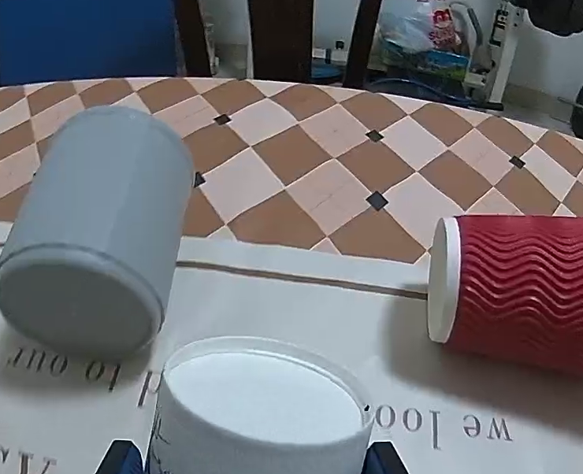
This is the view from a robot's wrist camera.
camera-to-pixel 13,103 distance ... 422 millimetres
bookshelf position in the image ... not found
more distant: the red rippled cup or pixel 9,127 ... pixel 9,127
